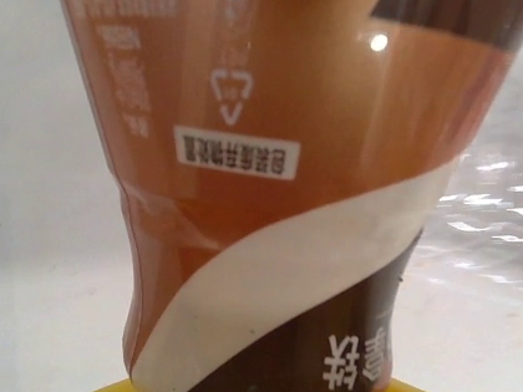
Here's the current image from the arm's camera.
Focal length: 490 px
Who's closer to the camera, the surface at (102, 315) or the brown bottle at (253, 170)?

The brown bottle at (253, 170).

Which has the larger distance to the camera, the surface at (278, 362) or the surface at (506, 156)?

The surface at (506, 156).

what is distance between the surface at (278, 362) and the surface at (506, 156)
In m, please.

0.183 m.

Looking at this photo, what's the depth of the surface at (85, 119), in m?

0.198 m.

